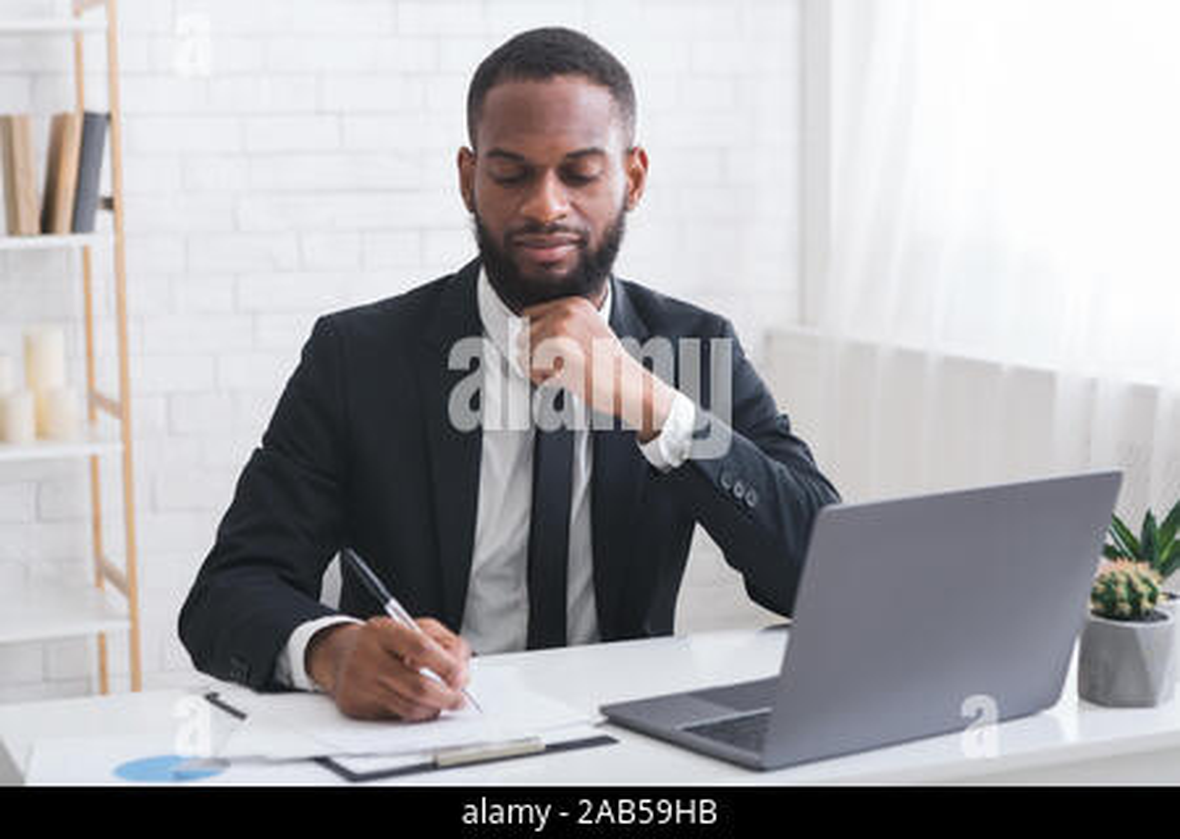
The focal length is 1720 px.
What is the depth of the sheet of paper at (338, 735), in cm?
152.7
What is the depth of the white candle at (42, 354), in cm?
336.5
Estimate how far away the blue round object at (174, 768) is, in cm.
142.9
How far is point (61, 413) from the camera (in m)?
3.391
